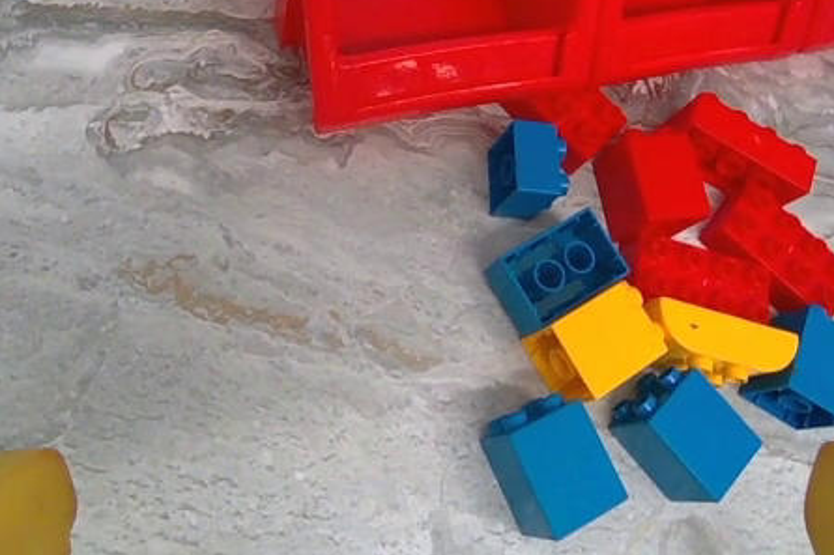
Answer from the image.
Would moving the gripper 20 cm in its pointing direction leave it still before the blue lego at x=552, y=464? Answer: nope
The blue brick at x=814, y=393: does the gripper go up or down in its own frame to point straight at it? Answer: down
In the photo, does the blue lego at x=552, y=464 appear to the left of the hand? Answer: nope
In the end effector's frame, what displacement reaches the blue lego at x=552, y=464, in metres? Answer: right: 0.041 m, down: 0.117 m and forward: 0.123 m
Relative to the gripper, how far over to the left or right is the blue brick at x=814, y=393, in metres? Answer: right: 0.152 m
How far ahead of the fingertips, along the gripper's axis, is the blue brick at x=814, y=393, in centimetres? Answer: 16.4 cm
